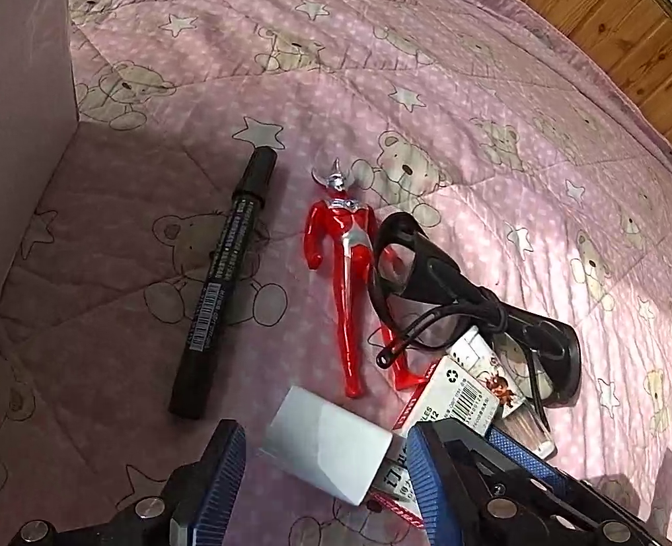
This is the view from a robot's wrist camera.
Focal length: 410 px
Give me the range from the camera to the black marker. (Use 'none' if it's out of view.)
157 mm
